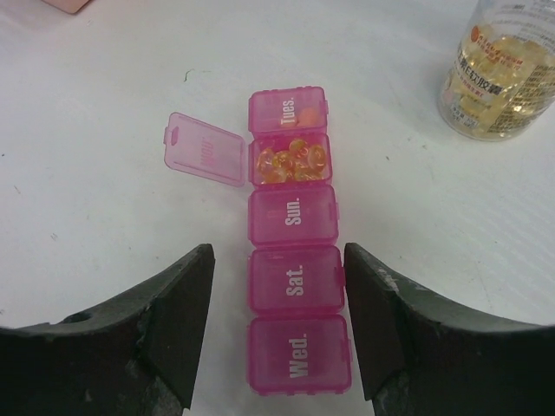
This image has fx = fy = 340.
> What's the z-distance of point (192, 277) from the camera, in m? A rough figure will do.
It's roughly 0.11 m from the lens.
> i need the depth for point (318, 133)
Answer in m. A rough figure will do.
The depth is 0.17 m.
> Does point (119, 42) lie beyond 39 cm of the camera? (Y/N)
N
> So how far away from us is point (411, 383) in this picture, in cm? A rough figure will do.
7 cm or so.
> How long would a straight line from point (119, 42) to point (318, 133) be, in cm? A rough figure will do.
Just about 17 cm.
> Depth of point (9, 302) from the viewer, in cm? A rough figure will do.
I'd say 17 cm.
